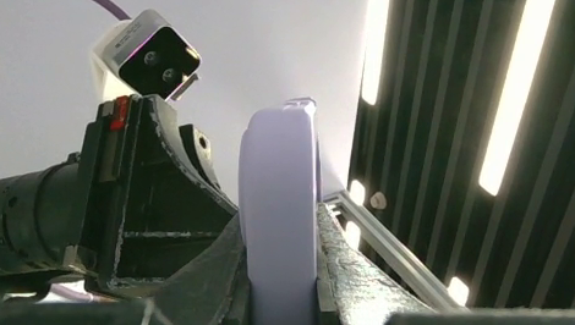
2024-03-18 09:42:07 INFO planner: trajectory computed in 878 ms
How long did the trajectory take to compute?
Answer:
878 ms
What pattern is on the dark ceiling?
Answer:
The dark ceiling has long parallel stripes.
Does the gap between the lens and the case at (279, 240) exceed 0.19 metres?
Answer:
no
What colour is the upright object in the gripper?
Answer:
Pale lavender
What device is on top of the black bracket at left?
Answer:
Camera
